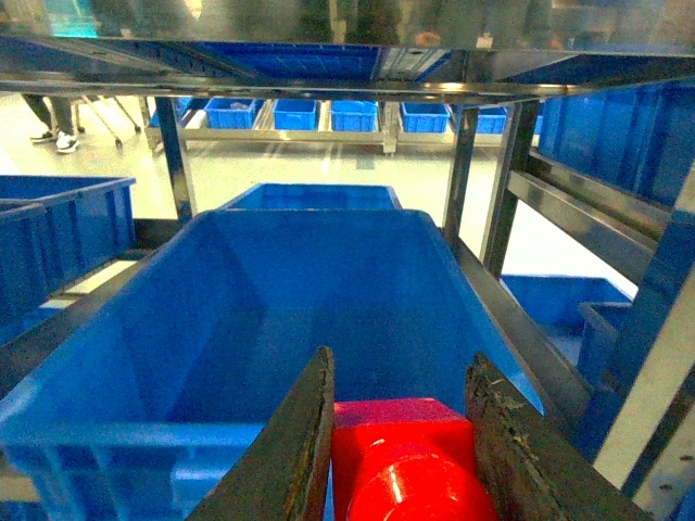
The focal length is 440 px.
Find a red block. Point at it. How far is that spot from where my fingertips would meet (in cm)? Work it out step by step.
Where the fingertips would meet: pixel (392, 370), depth ≈ 10.1 cm
Red block: pixel (402, 453), depth ≈ 7.5 cm
Forward = object depth - fingertip depth = 7.5 - 10.1 = -2.6 cm
Right of the fingertips ≈ -0.1 cm
Down from the fingertips ≈ 0.9 cm
Distance = √(forward² + right² + down²) = √((-2.6)² + (-0.1)² + 0.9²) = 2.8 cm
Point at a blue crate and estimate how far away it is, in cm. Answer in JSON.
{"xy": [138, 409], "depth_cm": 39.6}
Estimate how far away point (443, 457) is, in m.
0.07
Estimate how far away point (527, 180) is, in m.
0.88
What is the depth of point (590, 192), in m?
0.72
